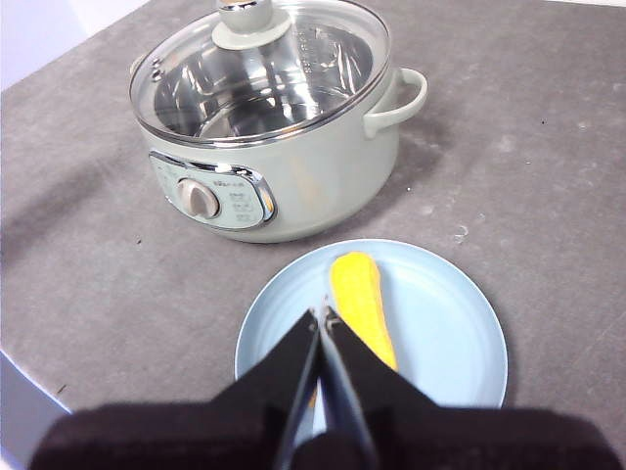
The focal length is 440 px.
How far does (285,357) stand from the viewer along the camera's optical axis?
3.80 inches

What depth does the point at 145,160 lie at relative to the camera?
22.02 inches

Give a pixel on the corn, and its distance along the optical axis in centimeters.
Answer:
[361, 304], 33.7 centimeters

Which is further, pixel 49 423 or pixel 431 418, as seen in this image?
pixel 49 423

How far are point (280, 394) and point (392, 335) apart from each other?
0.937 ft

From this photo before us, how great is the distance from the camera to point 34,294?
444 millimetres

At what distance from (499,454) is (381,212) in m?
0.396

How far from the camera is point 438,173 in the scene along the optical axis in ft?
1.528

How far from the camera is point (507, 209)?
0.422 m

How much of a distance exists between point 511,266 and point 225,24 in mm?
320

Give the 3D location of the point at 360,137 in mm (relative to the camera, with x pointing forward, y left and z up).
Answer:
(361, -32, 79)

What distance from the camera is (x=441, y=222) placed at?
0.425m

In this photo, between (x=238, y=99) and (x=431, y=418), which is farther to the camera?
(x=238, y=99)

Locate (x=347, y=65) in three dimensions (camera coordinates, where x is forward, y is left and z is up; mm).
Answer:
(456, -28, 174)

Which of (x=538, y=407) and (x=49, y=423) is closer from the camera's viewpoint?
(x=538, y=407)

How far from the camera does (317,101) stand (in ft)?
1.650

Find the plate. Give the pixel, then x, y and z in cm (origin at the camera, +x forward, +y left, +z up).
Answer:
[440, 334], at (34.9, -9.4, -7.9)

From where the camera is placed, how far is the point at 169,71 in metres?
0.435

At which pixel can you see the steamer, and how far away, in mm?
[293, 187], 361 mm

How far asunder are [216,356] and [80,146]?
0.399 meters
